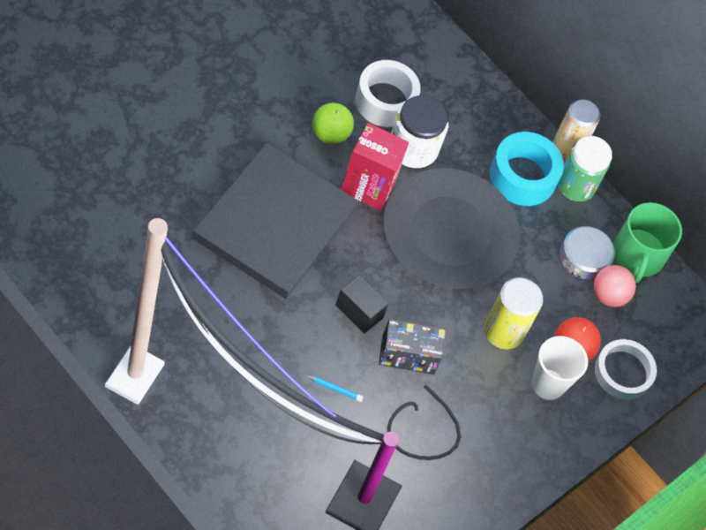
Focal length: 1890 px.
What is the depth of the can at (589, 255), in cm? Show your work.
True span: about 7.9 cm
Endpoints: (568, 234), (602, 268)
Span in pixels = sqrt((602 - 568)^2 + (268 - 234)^2) = 48 px
Depth = focal length * true span / span in pixels = 1890 * 7.9 / 48 = 311.1 cm
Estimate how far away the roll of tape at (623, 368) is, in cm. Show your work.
True span: about 9.1 cm
Endpoints: (601, 353), (649, 385)
Span in pixels = sqrt((649 - 601)^2 + (385 - 353)^2) = 58 px
Depth = focal length * true span / span in pixels = 1890 * 9.1 / 58 = 296.5 cm
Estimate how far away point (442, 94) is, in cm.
319.9
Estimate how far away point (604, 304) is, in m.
3.028
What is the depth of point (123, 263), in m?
2.938
